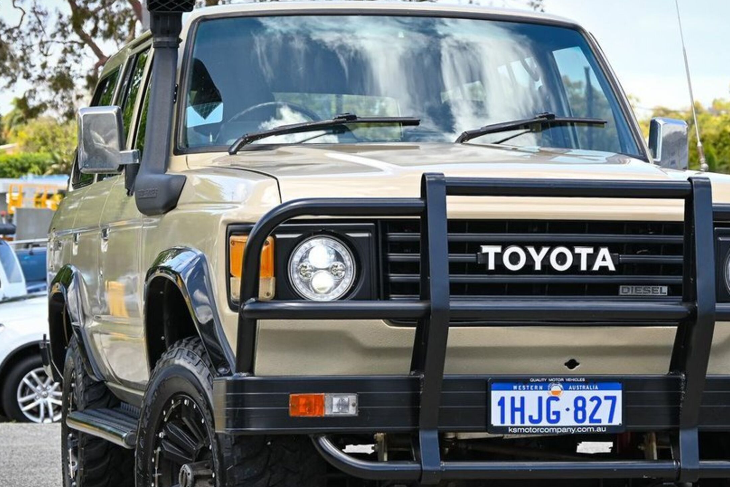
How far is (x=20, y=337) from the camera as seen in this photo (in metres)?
15.4

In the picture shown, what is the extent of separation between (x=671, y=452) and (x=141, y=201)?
2235 millimetres

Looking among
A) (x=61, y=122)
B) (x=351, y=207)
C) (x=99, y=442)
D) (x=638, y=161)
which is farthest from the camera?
(x=61, y=122)

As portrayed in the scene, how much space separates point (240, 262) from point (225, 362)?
32 centimetres

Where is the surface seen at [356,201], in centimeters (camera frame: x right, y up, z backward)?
(-2, 13, -487)

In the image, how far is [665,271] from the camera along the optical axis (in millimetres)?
5145

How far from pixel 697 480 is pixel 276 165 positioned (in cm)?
176

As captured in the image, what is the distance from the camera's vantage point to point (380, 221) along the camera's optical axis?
4980 millimetres

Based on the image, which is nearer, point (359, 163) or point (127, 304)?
point (359, 163)

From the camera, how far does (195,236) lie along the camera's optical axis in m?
5.48

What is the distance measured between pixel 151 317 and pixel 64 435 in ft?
7.01

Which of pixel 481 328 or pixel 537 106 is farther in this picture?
pixel 537 106

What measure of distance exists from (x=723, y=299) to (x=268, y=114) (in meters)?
2.02

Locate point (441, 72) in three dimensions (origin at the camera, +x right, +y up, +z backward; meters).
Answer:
(0.31, 0.68, -6.52)

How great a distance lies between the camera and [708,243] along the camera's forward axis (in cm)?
505

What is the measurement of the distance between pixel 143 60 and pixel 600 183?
10.2 feet

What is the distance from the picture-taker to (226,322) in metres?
5.06

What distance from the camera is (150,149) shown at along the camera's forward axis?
6283 mm

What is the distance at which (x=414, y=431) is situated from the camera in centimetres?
496

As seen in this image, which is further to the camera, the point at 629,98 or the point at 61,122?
the point at 61,122

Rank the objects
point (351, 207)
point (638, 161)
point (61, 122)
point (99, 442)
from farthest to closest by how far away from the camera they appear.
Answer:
point (61, 122)
point (99, 442)
point (638, 161)
point (351, 207)

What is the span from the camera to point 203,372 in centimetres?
523

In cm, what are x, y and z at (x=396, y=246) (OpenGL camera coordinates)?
(10, -1, -499)
